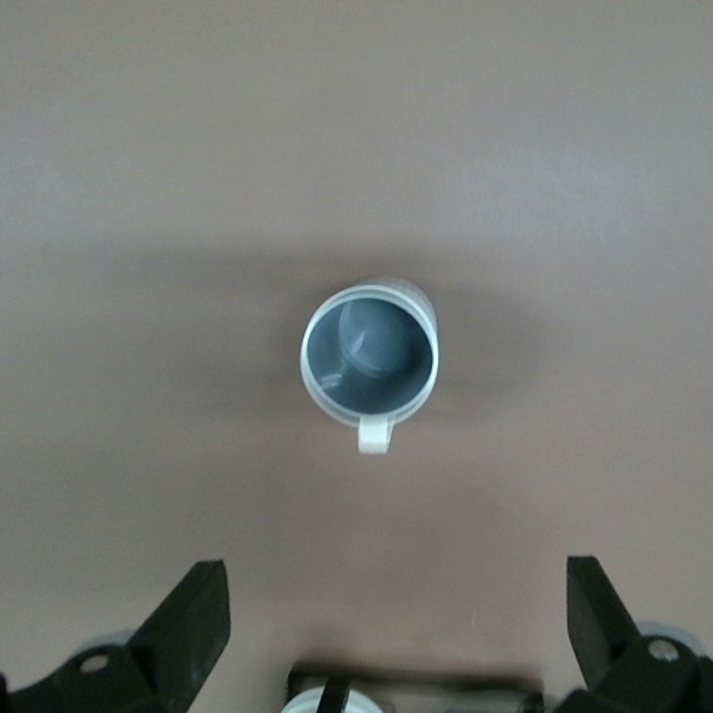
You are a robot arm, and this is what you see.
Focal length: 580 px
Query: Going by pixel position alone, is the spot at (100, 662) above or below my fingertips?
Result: Below.
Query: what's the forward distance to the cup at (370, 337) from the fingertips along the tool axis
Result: Approx. 26.8 centimeters.
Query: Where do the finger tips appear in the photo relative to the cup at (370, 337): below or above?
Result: Below.
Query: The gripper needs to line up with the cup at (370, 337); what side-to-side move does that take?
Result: Left by 3.5 centimeters.
